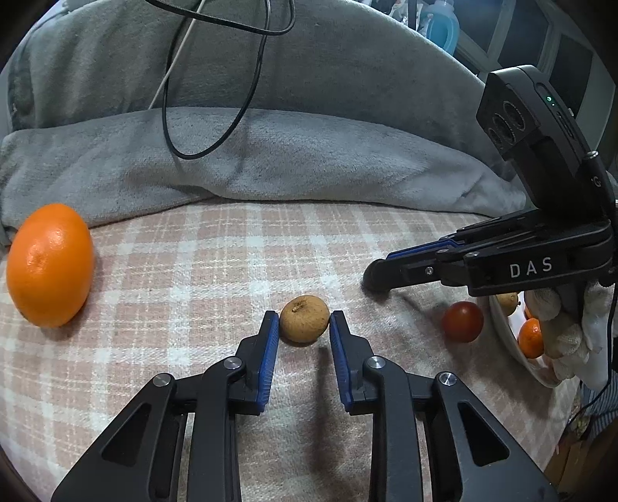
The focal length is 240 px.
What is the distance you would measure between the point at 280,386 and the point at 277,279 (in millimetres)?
67

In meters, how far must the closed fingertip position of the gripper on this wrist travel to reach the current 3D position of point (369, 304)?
0.049

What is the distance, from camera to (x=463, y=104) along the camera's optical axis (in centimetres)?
21.1

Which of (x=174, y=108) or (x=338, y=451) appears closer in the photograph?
(x=338, y=451)

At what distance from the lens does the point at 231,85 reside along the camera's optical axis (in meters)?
0.157

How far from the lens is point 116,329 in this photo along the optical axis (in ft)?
0.320

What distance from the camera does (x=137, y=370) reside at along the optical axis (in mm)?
89

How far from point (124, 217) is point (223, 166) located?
90 millimetres

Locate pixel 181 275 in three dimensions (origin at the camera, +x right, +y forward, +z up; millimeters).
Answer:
(-76, 132, -12)

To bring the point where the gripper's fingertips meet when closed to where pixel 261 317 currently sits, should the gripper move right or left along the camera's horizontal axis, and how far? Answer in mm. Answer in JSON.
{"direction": "left", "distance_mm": 24}

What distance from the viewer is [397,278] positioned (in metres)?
0.138

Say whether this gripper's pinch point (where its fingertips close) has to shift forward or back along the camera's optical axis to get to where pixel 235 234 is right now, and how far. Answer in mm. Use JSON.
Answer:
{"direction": "forward", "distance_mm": 34}

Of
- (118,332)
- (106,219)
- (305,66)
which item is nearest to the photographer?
(118,332)

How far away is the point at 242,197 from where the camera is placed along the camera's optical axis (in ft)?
0.604

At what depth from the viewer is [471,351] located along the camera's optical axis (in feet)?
0.473

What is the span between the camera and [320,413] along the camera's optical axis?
101mm

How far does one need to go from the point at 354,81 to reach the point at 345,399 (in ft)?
0.802

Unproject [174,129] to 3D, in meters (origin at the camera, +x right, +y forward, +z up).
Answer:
(-0.100, 0.143, 0.097)

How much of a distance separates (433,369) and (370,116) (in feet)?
0.790

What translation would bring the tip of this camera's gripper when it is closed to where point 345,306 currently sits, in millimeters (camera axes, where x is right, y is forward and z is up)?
(26, 18, 3)

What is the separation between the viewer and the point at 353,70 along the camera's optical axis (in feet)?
0.553

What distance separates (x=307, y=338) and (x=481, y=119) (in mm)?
191

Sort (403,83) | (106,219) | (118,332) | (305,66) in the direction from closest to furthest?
1. (118,332)
2. (106,219)
3. (305,66)
4. (403,83)

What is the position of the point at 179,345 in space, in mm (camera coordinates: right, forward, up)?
(-66, 106, -46)

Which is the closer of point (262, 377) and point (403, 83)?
point (262, 377)

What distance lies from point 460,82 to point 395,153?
0.150m
